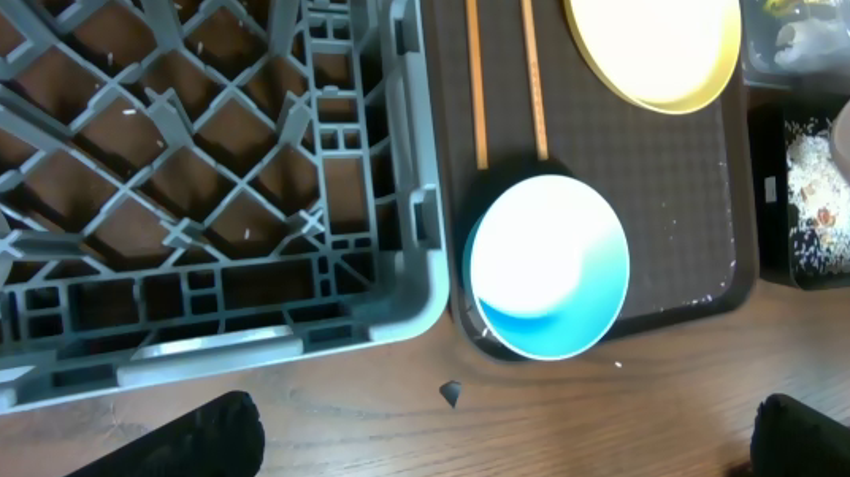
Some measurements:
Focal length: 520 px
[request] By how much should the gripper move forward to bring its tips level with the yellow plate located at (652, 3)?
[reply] 0.410m
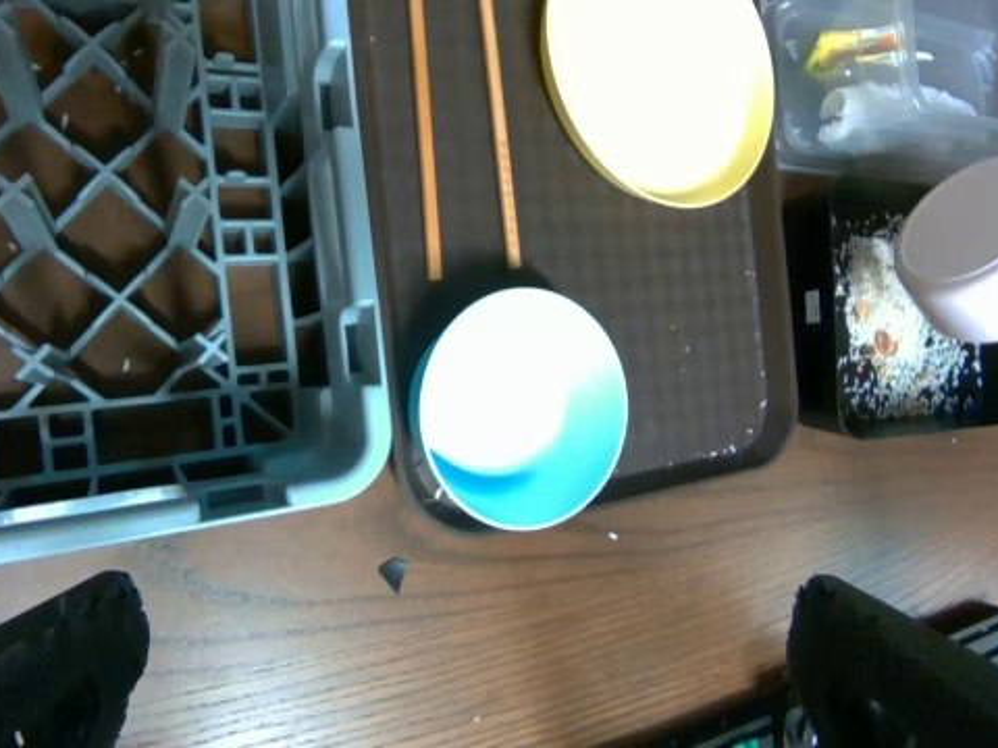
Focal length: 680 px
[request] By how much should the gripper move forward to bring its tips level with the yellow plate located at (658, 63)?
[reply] 0.409m
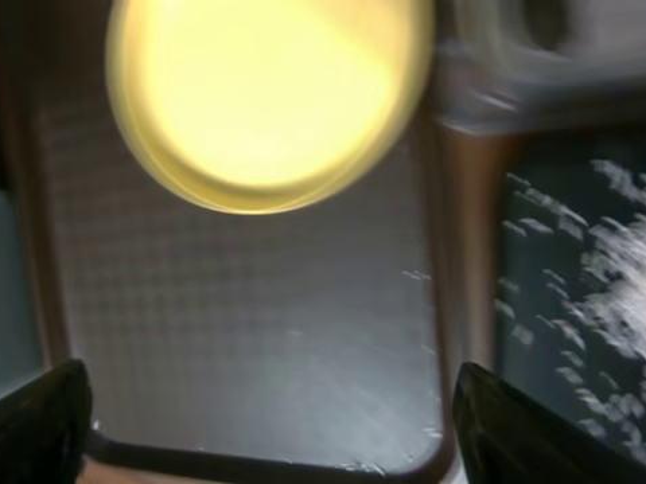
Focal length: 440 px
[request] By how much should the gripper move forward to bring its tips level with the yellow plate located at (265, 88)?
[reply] 0.205m
